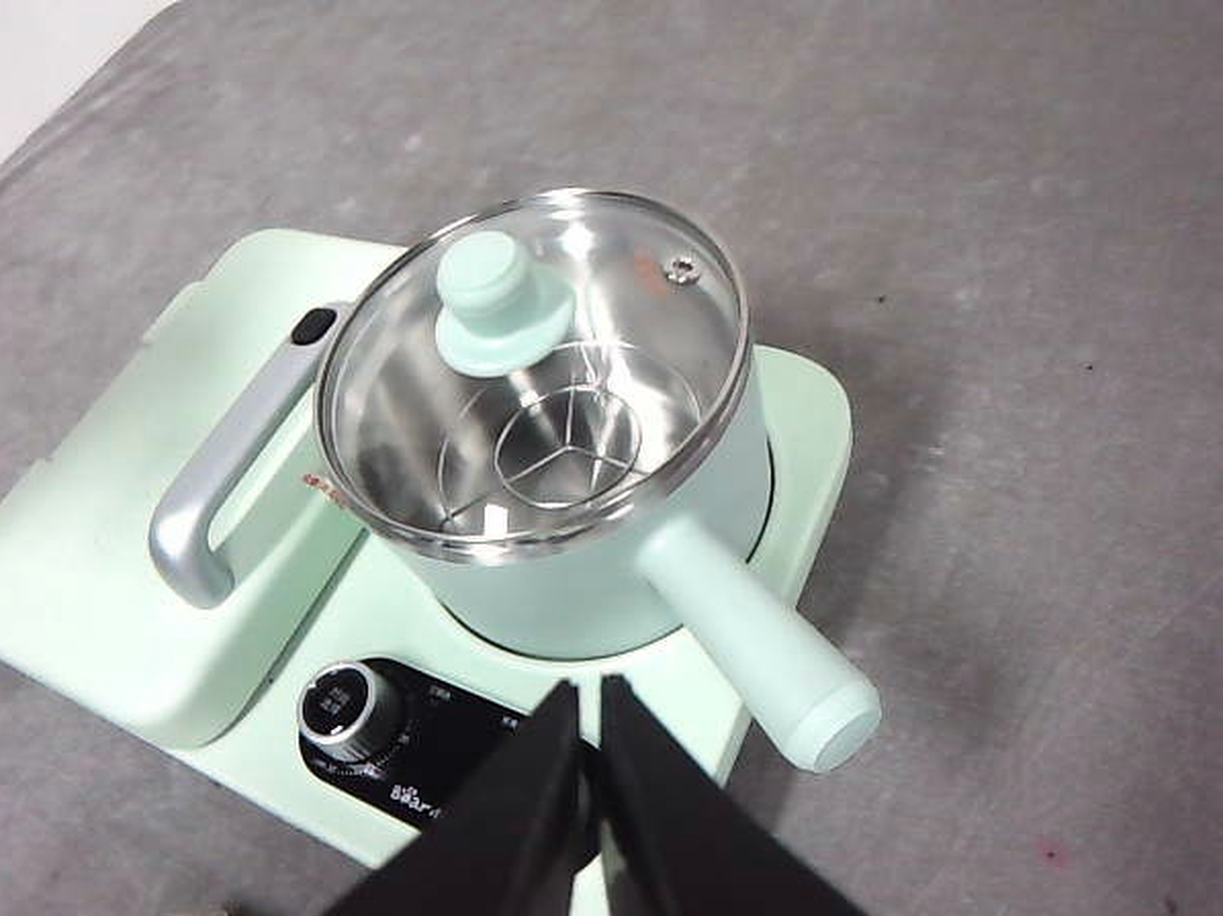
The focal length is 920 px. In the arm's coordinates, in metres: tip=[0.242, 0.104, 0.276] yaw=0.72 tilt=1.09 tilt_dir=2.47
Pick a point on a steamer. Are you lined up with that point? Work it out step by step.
Steamer: pixel (590, 563)
Spot straight below the gripper: below the image
Offset right in the image ≈ -0.037 m
Offset up in the image ≈ 0.108 m
Image right, in the arm's axes = (cos(yaw), sin(yaw)) = (cos(0.72), sin(0.72)) = (0.752, 0.659)
Image up, in the arm's axes = (-sin(yaw), cos(yaw)) = (-0.659, 0.752)
Move = offset right × image right + offset up × image up = -0.037 × (0.752, 0.659) + 0.108 × (-0.659, 0.752) = (-0.099, 0.057) m
Goal = tip + move = (0.242, 0.104) + (-0.099, 0.057) = (0.143, 0.161) m
Distance to move = √((-0.099)² + 0.057²) = 0.114 m
Lined up (within 0.02 m)? 0.114 ≥ 0.02, so no
